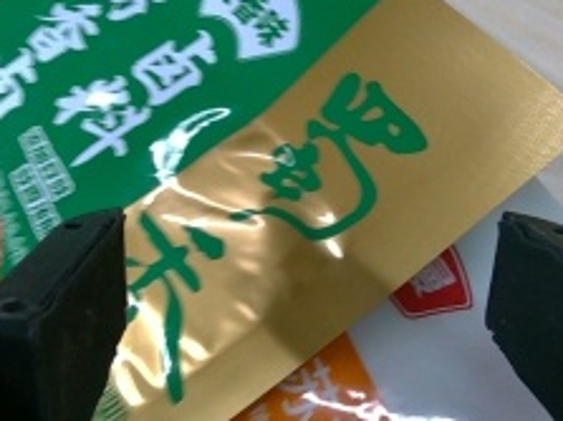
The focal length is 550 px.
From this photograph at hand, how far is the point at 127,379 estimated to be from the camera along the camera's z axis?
132mm

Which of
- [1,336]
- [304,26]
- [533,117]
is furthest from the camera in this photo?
[304,26]

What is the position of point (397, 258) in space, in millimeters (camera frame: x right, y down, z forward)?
(26, 11, 125)

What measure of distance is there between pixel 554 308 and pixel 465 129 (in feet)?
0.18

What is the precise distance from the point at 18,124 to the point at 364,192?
10.4 cm

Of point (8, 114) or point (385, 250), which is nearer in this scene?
point (385, 250)

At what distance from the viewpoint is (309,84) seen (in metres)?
0.14

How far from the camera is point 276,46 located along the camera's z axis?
14.6 centimetres

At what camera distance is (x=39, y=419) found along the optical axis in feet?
0.22

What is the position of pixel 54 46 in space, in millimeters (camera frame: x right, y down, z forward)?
(-70, -51, 165)

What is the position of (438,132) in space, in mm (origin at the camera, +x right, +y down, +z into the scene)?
(36, -18, 128)

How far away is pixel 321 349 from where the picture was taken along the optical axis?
0.410 feet

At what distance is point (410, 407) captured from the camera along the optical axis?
12.4cm

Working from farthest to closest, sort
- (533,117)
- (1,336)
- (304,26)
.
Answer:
(304,26)
(533,117)
(1,336)

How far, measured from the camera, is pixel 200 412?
0.419 ft

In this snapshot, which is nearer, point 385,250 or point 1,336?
point 1,336

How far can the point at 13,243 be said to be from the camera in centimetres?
14.8

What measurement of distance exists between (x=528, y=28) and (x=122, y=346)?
0.14 m

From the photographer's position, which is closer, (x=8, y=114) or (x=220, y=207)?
(x=220, y=207)

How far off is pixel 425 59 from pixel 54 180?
0.10 meters

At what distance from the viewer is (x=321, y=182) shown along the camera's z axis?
0.439ft

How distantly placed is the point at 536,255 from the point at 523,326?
0.01m
